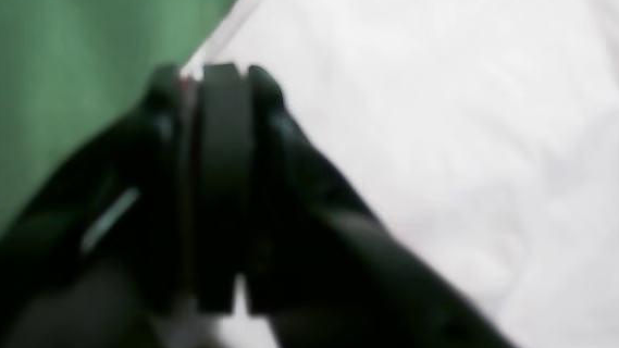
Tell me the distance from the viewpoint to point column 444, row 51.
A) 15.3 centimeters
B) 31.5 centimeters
B) 31.5 centimeters
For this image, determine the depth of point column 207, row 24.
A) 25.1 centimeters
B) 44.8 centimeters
A) 25.1 centimeters
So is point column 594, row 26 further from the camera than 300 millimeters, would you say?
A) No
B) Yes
B) Yes
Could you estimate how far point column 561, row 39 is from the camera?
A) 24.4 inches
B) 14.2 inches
B) 14.2 inches
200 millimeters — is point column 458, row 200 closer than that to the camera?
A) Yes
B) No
B) No
